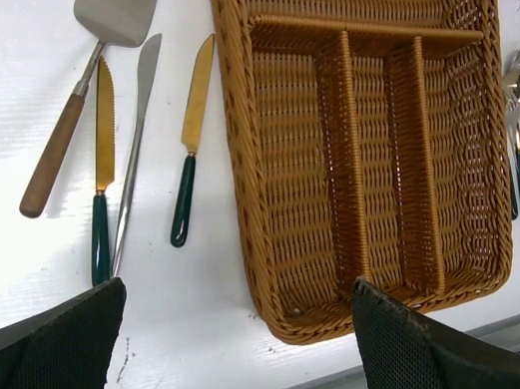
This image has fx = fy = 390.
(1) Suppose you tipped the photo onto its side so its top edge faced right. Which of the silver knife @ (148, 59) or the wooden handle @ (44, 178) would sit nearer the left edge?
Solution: The wooden handle.
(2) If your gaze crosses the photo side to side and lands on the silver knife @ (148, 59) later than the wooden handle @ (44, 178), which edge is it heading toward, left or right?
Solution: Right.
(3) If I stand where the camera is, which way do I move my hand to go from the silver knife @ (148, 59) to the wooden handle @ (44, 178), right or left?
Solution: Left.
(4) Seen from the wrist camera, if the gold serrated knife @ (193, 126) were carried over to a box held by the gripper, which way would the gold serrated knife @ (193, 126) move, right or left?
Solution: Right.
